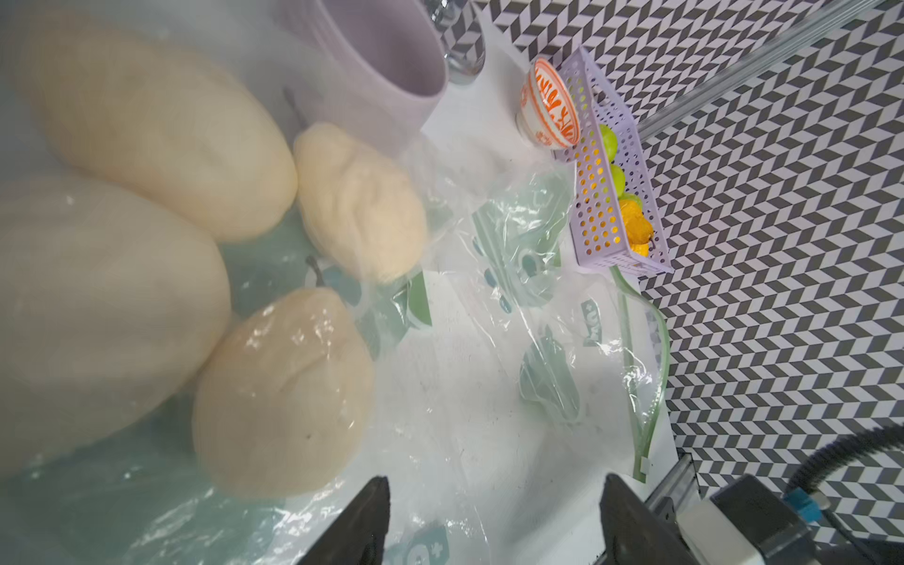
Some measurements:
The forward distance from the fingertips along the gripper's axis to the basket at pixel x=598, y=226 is 40 cm.
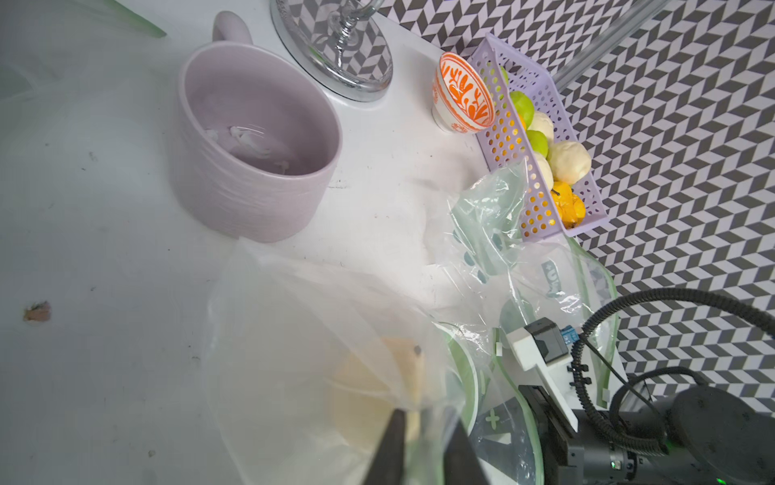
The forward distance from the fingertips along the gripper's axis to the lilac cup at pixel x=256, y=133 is 18 cm.
